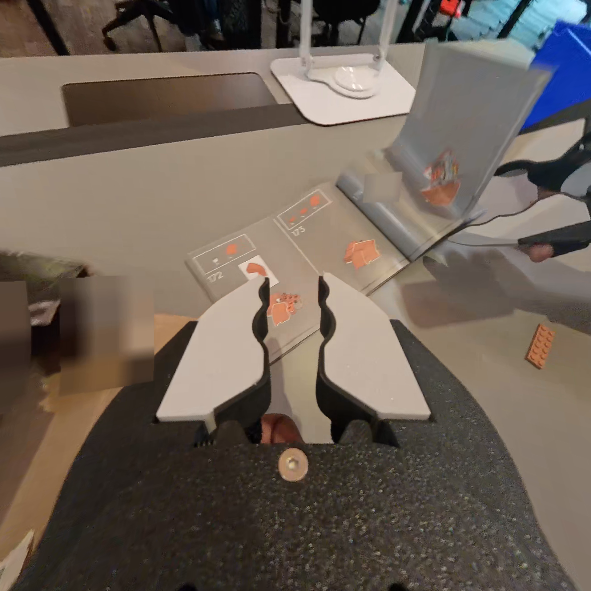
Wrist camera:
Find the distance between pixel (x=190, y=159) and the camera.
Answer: 11in
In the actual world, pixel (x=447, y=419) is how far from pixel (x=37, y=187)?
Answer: 14in
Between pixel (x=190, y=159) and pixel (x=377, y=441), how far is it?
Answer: 13in
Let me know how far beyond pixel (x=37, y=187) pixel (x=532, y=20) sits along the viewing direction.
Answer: 112in
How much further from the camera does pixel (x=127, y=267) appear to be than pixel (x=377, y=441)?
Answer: 6in
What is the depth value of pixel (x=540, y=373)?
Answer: 9in
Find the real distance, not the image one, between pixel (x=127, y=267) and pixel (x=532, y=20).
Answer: 214in
